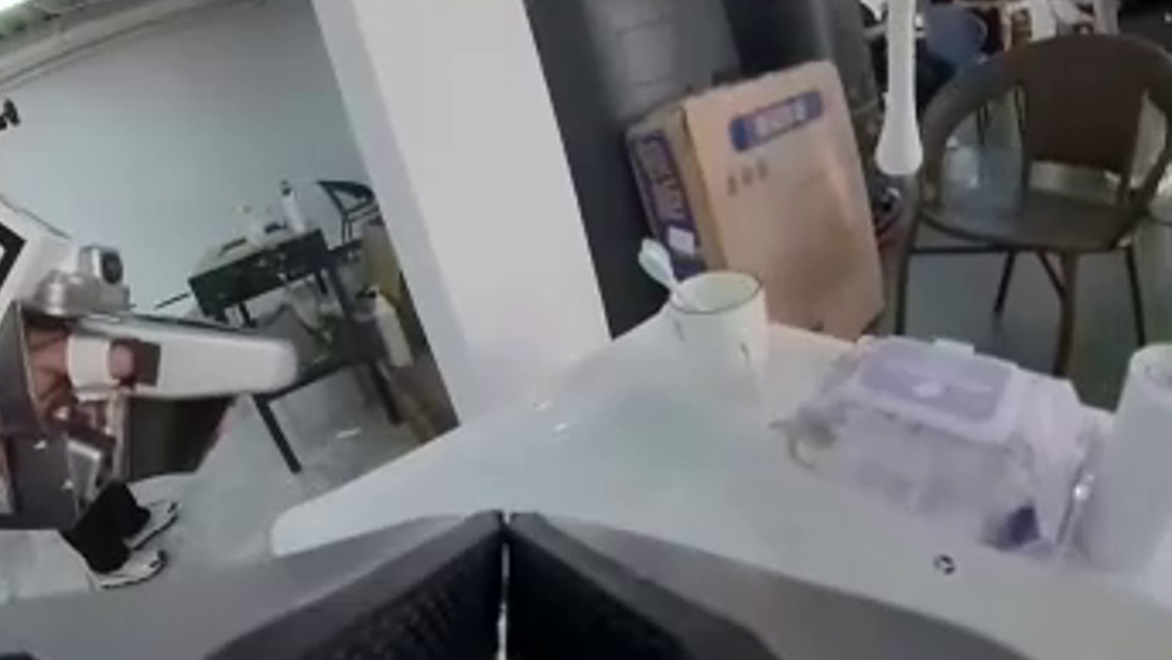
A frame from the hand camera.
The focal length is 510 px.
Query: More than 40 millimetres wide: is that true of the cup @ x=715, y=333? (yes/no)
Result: yes
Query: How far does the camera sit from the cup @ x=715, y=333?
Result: ~0.384 metres
